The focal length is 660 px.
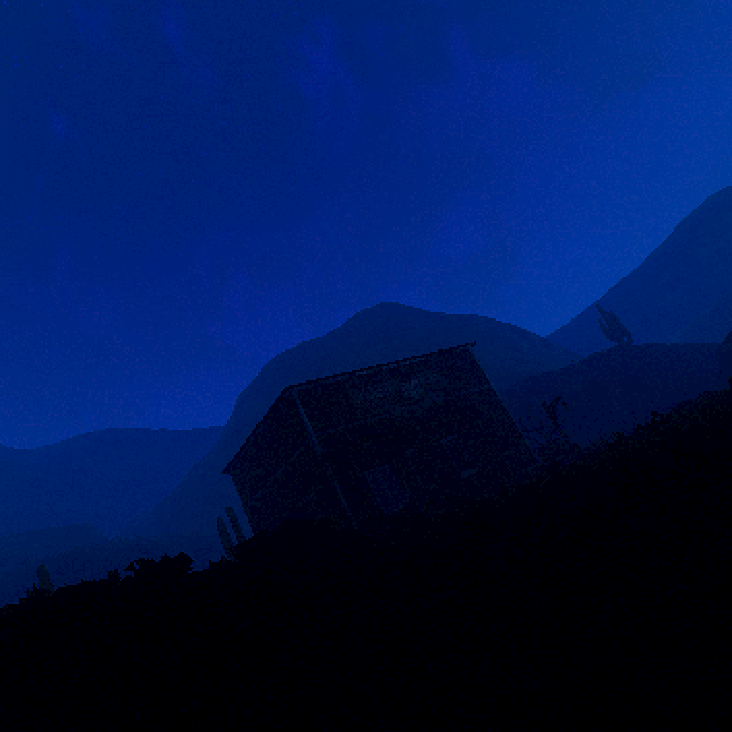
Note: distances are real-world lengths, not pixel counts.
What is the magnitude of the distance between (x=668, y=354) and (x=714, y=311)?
3658 centimetres

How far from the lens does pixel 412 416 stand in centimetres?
2793

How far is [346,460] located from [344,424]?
2.97m

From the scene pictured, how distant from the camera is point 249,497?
1198 inches

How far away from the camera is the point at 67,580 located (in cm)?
4776

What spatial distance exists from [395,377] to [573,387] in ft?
72.6

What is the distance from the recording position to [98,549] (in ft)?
170

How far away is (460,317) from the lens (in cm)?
7552

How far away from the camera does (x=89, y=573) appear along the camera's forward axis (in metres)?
48.3

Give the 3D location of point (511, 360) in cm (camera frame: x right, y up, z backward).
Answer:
(1325, 62, -6332)

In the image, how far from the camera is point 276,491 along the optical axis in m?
28.2

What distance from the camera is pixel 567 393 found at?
46.5 m

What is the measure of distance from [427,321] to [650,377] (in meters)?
33.1

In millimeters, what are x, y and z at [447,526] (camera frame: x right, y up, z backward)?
(1990, -4049, -17476)

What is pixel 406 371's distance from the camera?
95.6ft

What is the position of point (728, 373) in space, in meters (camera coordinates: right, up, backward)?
(21.16, -0.30, -41.43)
